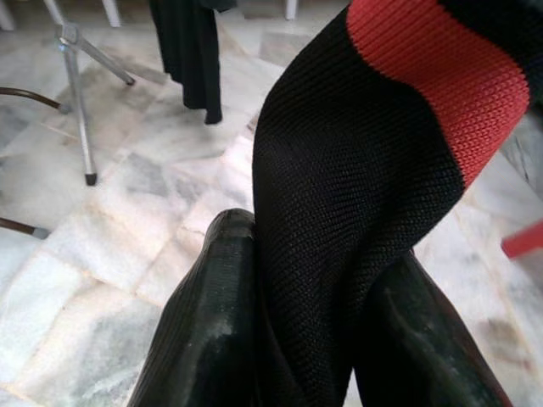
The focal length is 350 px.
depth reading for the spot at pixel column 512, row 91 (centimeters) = 5.3
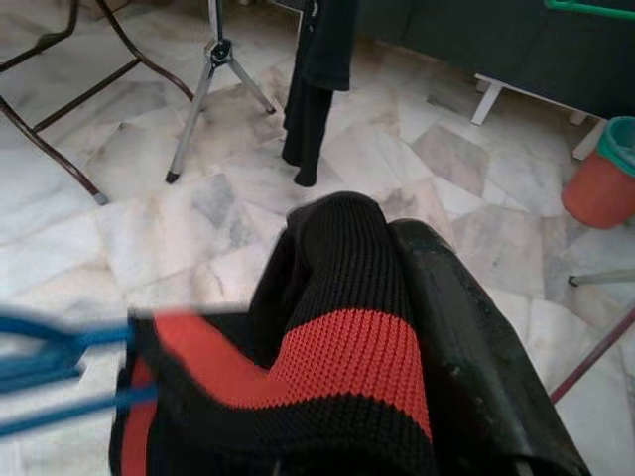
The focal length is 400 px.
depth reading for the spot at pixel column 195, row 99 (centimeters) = 101.2
